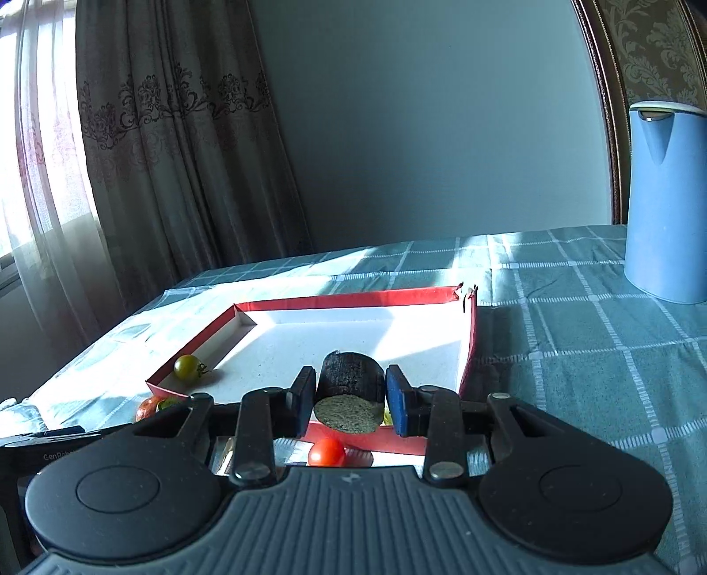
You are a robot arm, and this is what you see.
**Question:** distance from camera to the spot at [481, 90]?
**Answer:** Around 830mm.

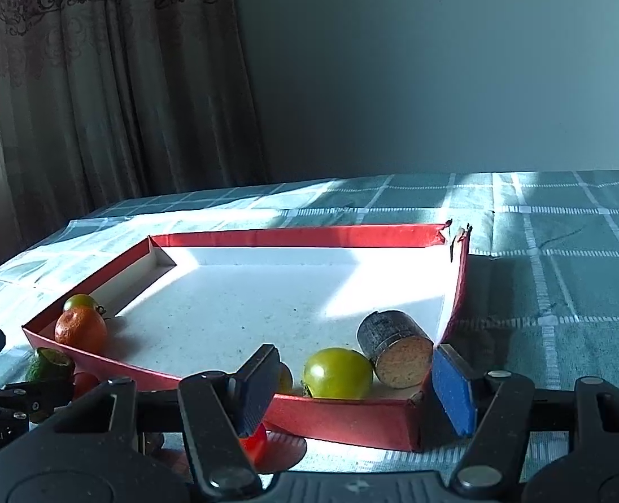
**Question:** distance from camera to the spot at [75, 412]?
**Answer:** Around 74mm.

